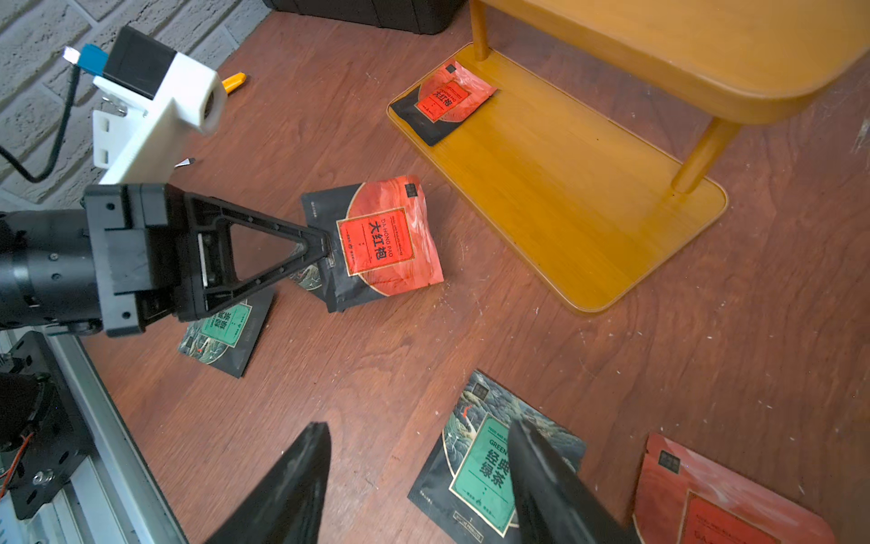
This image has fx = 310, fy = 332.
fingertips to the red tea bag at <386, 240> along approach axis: 15.7 centimetres
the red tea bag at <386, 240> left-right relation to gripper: Left
